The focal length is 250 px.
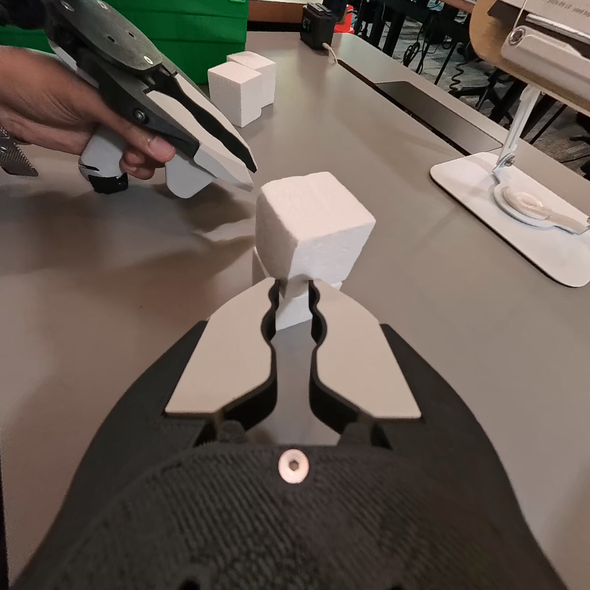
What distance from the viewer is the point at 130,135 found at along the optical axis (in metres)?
0.177

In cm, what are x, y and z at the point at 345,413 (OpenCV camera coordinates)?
(1.4, 3.3, 6.8)

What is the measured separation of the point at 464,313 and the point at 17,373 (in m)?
0.344

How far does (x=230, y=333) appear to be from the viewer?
90 mm

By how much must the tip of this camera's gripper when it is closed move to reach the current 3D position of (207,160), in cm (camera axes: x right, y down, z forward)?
(-6.7, -9.7, 4.5)

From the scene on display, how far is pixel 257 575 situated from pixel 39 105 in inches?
10.57

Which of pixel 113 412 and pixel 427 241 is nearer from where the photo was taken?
pixel 113 412

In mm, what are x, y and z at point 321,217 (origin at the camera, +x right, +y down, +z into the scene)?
(13, -39, 124)

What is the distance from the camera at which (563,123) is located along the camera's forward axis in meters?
2.559

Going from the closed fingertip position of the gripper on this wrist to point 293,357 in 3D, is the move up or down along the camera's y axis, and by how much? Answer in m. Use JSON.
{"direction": "down", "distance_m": 0.055}

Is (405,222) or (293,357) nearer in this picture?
(293,357)

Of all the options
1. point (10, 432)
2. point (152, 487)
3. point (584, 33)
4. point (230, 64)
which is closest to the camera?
point (152, 487)

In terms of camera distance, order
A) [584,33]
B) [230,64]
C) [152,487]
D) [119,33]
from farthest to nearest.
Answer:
1. [230,64]
2. [584,33]
3. [119,33]
4. [152,487]

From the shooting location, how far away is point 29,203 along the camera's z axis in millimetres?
224

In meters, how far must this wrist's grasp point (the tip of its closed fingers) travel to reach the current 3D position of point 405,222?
0.207

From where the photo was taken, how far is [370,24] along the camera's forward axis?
2295mm

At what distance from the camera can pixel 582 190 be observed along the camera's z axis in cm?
38.8

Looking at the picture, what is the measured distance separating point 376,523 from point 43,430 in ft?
0.631

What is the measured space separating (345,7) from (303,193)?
2.159 ft

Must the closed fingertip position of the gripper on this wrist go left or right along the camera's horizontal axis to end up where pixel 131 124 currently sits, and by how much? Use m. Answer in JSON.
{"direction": "left", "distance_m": 0.113}

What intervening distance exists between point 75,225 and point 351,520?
0.287 metres

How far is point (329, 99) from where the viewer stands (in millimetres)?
427

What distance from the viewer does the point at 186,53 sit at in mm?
345

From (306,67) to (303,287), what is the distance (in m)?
0.558

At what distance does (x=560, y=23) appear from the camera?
206 millimetres

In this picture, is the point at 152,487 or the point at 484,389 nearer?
the point at 152,487

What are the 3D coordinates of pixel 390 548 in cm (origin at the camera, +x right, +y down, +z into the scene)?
(1.6, 4.2, 4.1)
